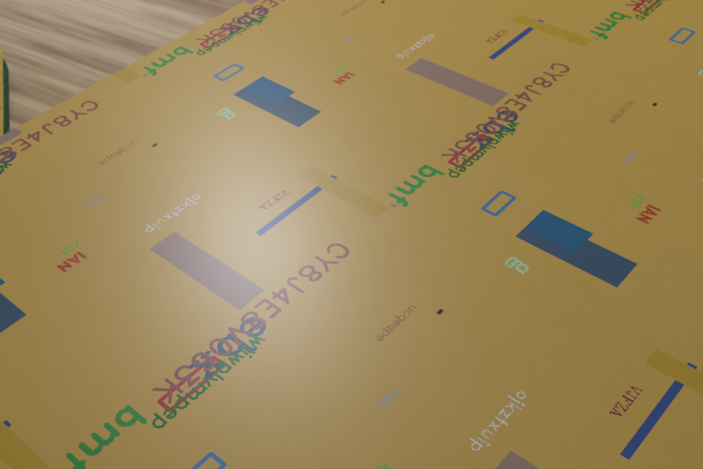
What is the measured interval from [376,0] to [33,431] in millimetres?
164

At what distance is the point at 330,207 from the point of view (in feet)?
0.648

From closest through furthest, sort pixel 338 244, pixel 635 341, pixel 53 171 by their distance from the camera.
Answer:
1. pixel 635 341
2. pixel 338 244
3. pixel 53 171

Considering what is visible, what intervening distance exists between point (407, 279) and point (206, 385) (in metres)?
0.046

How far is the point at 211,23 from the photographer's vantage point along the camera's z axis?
0.854 feet

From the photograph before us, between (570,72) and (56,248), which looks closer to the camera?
(56,248)

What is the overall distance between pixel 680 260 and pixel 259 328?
0.086 meters

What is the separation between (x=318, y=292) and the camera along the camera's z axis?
17.9cm

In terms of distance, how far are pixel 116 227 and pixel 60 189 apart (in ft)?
0.070

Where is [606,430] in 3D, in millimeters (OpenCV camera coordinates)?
(44, 34, 152)

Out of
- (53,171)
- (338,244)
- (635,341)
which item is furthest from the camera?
(53,171)

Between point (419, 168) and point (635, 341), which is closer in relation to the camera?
point (635, 341)

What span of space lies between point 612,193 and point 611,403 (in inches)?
2.26

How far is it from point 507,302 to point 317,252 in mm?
41

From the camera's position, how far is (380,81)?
23.3 cm

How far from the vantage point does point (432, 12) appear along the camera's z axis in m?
0.258

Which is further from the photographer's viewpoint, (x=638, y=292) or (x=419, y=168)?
(x=419, y=168)

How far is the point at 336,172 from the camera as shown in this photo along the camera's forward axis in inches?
8.13

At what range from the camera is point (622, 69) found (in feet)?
0.759

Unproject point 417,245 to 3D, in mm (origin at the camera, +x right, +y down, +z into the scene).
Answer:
(14, 2, 187)

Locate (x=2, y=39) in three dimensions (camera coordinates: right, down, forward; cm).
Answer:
(-14.5, -8.1, 36.7)

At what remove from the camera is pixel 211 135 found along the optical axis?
0.220 meters

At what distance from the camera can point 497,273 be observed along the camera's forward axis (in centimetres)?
18.0
